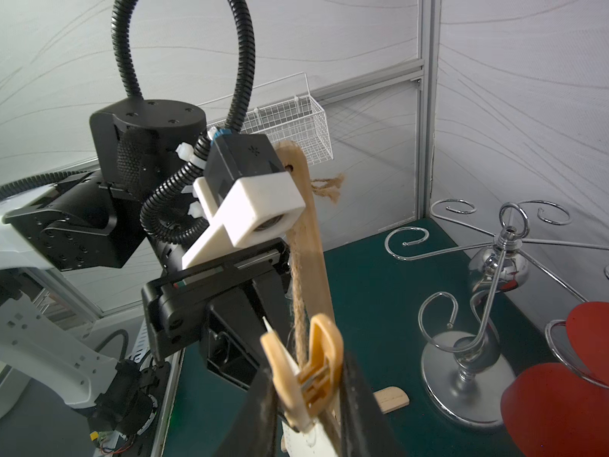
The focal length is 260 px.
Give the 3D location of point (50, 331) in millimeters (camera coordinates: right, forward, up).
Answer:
(-366, 373, -138)

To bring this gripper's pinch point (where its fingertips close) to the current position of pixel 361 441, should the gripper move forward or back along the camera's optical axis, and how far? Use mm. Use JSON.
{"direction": "back", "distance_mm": 42}

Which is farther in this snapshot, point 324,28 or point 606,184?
point 324,28

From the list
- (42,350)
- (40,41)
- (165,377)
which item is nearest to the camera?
(42,350)

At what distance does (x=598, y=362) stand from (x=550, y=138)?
0.31 m

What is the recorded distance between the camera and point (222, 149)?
12.0 cm

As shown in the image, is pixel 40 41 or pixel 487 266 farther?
pixel 40 41

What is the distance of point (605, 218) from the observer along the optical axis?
327 millimetres

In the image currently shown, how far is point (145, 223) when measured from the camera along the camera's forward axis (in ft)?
0.56

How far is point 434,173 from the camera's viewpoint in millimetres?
679

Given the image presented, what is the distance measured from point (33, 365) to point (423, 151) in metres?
0.82

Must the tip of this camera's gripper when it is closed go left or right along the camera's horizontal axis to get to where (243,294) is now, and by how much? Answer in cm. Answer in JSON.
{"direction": "left", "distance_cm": 3.8}

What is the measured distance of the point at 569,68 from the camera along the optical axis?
31.3 centimetres

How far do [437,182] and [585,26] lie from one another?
0.41 metres

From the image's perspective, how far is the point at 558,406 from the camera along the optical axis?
0.25m

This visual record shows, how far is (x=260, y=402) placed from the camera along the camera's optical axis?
6.6cm

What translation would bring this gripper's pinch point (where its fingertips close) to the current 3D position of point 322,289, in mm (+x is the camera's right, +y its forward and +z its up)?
(11, 66, 13)

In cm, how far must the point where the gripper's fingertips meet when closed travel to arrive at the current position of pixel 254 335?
5.9

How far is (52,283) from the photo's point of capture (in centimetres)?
67.4

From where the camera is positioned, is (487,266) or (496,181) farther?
(496,181)

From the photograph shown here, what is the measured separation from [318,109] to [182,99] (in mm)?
272

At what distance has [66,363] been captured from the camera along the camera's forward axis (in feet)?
1.27

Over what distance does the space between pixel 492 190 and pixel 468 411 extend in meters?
0.37

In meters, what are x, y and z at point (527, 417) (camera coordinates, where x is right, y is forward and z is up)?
(0.234, 0.273, -0.185)

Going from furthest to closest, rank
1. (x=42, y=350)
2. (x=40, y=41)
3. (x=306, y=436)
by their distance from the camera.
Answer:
1. (x=40, y=41)
2. (x=42, y=350)
3. (x=306, y=436)

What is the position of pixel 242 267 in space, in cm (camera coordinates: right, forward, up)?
(-4.0, 16.7, -2.4)

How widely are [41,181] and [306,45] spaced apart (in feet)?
1.54
